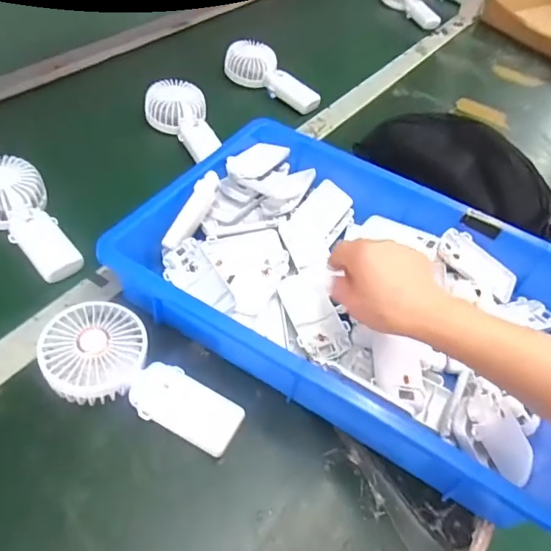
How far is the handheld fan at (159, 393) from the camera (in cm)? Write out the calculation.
Endpoints: (41, 332), (244, 411)
Actual size ≈ 18.2 cm
Size in pixels = √((244 − 41)² + (411 − 332)²) = 218 px
Focal length ≈ 490 px
Distance = focal length × actual size / size in pixels = 490 × 18.2 / 218 = 40.9 cm
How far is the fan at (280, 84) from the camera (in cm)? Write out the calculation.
Endpoints: (226, 53), (321, 98)
Actual size ≈ 17.6 cm
Size in pixels = √((321 − 226)² + (98 − 53)²) = 105 px
Distance = focal length × actual size / size in pixels = 490 × 17.6 / 105 = 82.1 cm
